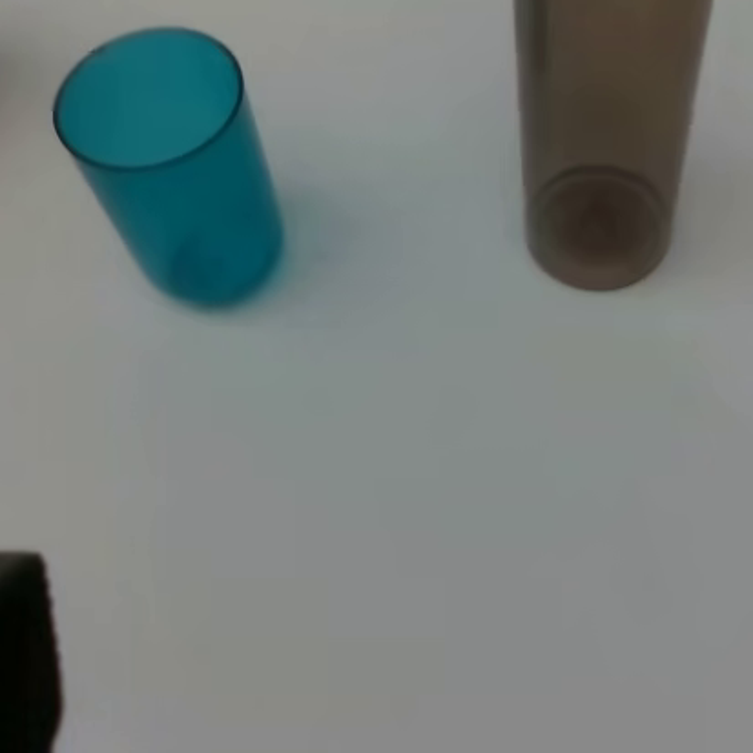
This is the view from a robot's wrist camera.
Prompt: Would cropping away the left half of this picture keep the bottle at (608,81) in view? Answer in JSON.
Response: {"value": "yes"}

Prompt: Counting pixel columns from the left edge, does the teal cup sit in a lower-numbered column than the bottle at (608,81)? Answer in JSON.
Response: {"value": "yes"}

